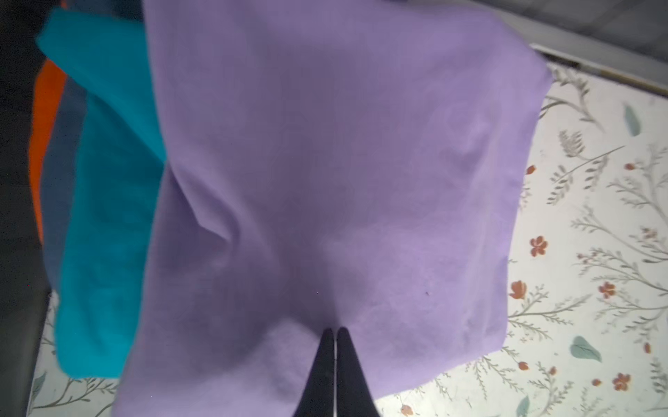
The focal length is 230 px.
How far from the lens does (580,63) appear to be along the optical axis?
203 mm

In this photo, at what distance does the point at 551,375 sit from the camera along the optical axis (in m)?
0.210

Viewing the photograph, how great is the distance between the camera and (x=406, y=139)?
4.35 inches

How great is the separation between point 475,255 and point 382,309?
59 mm

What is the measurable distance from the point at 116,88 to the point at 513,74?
19.5 centimetres

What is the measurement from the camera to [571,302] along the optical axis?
20.7cm

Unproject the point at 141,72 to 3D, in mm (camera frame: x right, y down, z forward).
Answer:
(-89, -59, 108)

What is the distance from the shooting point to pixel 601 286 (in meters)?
0.207

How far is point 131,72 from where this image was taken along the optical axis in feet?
0.350

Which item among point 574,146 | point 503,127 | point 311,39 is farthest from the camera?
point 574,146

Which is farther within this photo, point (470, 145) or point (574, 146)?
point (574, 146)

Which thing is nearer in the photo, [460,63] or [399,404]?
[460,63]

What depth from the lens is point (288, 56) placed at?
0.102m

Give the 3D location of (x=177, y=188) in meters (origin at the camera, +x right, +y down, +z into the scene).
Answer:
(-0.064, -0.008, 0.096)

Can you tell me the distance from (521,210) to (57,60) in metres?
0.305

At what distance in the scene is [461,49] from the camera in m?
0.108

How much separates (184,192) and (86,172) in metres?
0.063
